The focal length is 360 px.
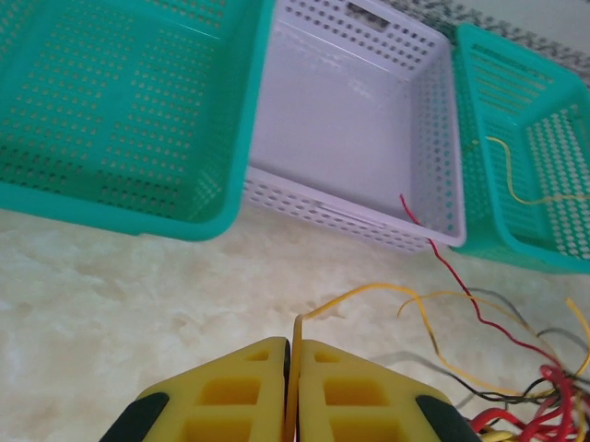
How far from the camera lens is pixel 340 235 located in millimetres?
423

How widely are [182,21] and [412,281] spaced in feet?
1.402

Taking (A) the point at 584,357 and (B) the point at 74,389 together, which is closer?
(B) the point at 74,389

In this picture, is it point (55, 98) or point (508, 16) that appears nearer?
point (55, 98)

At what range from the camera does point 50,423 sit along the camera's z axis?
10.49 inches

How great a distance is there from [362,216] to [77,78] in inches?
12.83

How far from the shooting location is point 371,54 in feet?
1.806

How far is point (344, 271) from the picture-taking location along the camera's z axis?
0.407 m

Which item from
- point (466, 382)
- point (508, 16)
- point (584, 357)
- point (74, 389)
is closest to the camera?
point (74, 389)

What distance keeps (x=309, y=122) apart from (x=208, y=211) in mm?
233

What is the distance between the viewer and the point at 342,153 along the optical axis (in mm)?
469

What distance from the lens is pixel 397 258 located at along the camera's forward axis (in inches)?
17.35

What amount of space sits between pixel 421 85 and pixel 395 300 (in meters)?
0.334

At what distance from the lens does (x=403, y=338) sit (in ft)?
1.315

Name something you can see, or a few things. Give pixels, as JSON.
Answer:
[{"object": "yellow cable", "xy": [364, 288]}]

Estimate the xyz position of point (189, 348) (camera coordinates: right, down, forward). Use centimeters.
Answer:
(-8.8, 11.0, 32.0)

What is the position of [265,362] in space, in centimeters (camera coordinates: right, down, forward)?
(-0.5, 2.9, 7.7)

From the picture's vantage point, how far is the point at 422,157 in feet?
1.594
